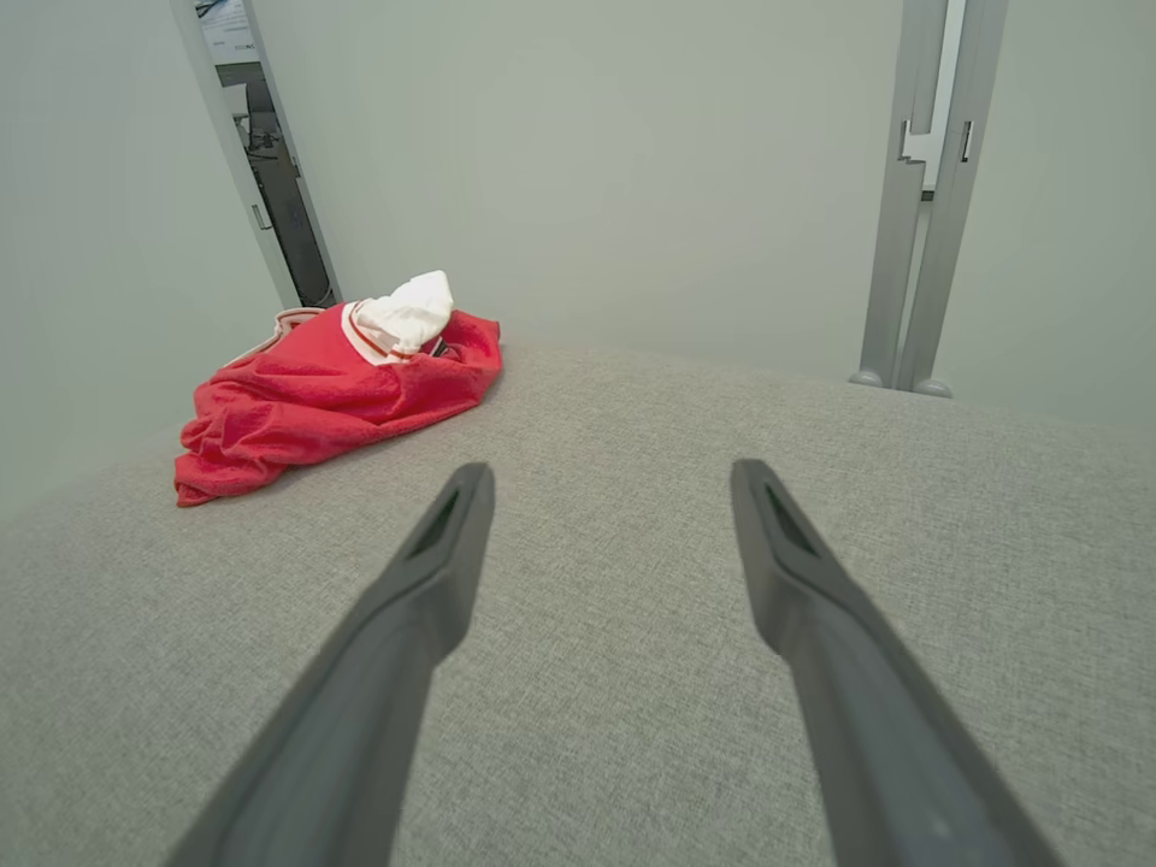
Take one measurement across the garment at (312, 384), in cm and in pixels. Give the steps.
True span ≈ 23.7 cm
Opposite edges: (181, 433), (485, 320)
Span in pixels = sqrt((485 - 181)^2 + (433 - 320)^2) = 324 px
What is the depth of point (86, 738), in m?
0.237
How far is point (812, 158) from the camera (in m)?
0.616
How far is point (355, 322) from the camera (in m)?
0.447
